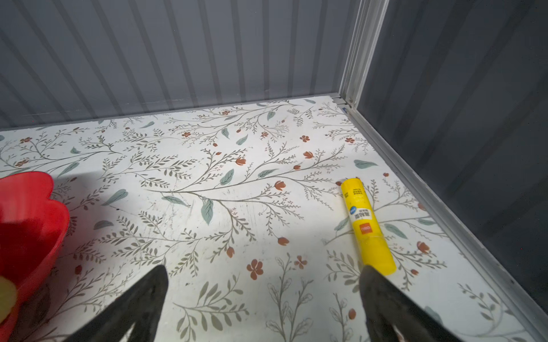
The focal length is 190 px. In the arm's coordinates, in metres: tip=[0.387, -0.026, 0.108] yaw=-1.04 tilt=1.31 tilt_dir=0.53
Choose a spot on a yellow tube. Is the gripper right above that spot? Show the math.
Yellow tube: pixel (375, 253)
Spot straight below the gripper: (264, 325)
Gap right in the image ≈ 0.102 m
Gap up in the image ≈ 0.043 m
Image right, in the arm's axes = (cos(yaw), sin(yaw)) = (cos(-1.04), sin(-1.04)) = (0.506, -0.862)
Image up, in the arm's axes = (-sin(yaw), cos(yaw)) = (0.862, 0.506)
Move = gap right × image right + gap up × image up = 0.102 × (0.506, -0.862) + 0.043 × (0.862, 0.506) = (0.089, -0.066) m
Goal = tip + move = (0.387, -0.026) + (0.089, -0.066) = (0.476, -0.092) m
Distance to move = √(0.089² + (-0.066)²) = 0.111 m
Lined up (within 0.02 m)? 0.111 ≥ 0.02, so no
